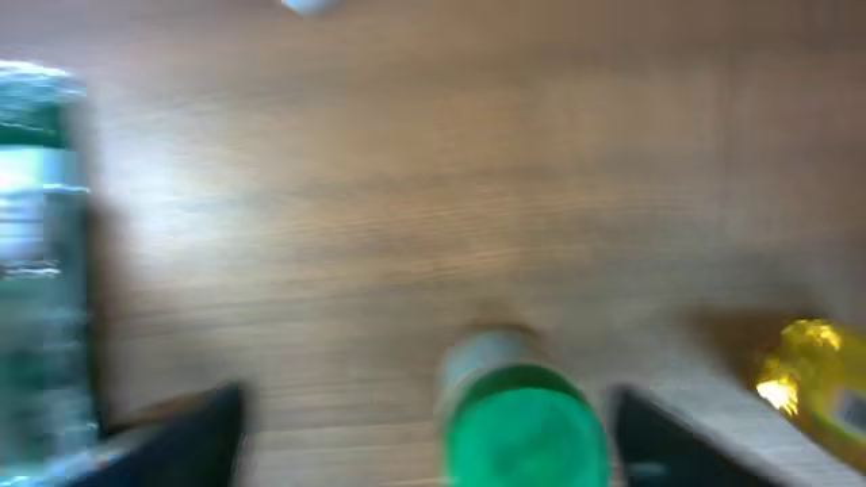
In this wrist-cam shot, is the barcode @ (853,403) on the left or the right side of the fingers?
right
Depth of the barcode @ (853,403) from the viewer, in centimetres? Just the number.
18.9
